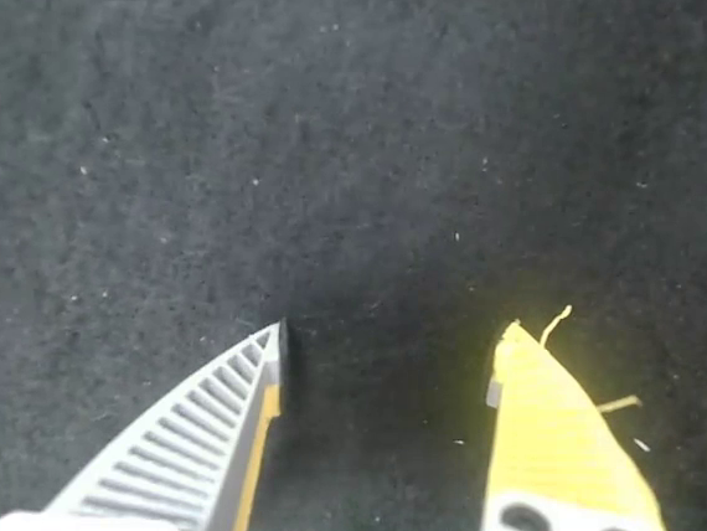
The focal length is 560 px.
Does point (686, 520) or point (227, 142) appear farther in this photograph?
point (686, 520)

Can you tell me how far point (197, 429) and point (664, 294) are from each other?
0.323 feet

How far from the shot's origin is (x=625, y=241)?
11.9cm

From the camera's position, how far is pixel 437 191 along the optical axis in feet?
0.377

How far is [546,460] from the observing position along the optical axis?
0.285 ft

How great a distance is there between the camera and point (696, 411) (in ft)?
0.421

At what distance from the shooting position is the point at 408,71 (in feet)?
0.360

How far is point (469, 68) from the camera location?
0.361 ft

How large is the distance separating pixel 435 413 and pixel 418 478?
16mm

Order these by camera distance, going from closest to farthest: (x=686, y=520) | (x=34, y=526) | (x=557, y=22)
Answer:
(x=34, y=526) < (x=557, y=22) < (x=686, y=520)

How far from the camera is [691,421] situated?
129mm

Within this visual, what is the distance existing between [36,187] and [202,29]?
0.149ft

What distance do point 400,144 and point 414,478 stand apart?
0.075m

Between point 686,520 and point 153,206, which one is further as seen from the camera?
point 686,520

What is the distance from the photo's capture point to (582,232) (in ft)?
0.387

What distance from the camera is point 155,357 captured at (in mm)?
120

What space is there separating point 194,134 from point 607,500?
9.4 centimetres

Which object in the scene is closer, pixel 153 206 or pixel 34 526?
pixel 34 526

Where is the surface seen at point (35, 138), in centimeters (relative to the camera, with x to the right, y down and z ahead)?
(-6.2, -2.5, 10.9)

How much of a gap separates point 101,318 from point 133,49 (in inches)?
2.14

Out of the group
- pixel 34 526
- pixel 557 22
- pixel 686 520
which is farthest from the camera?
pixel 686 520

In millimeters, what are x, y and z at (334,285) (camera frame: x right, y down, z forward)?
(-4, 4, 118)

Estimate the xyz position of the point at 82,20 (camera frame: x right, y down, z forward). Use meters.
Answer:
(-0.051, -0.046, 0.105)
